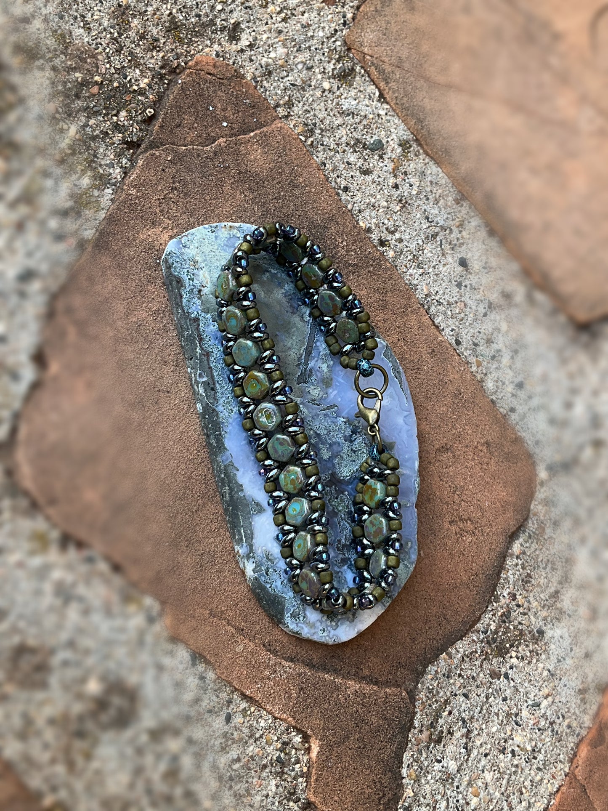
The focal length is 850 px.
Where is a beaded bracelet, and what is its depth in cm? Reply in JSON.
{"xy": [290, 431], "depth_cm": 19.2}
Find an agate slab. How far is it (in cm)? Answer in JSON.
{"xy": [318, 414], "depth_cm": 20.1}
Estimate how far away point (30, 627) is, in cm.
16.2
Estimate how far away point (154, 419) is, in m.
0.188
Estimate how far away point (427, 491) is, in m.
0.205
